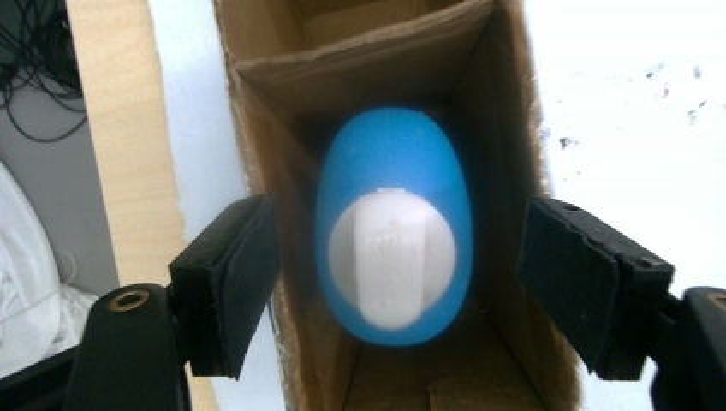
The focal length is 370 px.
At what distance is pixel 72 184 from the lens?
1.037 m

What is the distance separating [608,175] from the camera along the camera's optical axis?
10.65 inches

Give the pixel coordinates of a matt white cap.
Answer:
(392,257)

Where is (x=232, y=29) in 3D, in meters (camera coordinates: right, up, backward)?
(-0.047, 0.063, -0.133)

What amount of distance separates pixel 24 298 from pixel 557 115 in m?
1.302

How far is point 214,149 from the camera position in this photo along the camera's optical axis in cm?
30.5

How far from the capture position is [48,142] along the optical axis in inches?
41.09

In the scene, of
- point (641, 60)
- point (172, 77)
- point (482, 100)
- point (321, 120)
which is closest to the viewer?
point (482, 100)

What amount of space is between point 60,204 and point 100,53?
0.957m

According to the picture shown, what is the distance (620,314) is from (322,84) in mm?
128

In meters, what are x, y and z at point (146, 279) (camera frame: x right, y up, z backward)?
(-0.192, -0.066, -0.327)

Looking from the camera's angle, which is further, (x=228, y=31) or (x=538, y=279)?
(x=228, y=31)

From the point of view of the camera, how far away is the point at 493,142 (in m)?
0.153

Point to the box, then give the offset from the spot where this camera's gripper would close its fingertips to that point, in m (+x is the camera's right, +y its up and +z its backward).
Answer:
(283, 77), offset (-0.040, 0.055, -0.026)

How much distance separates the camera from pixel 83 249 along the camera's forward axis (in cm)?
103.6

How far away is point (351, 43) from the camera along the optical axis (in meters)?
0.126

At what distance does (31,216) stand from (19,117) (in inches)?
11.30

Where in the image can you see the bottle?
[394, 172]

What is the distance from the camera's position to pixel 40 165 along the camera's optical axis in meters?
1.049

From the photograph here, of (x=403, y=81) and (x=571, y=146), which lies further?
(x=571, y=146)
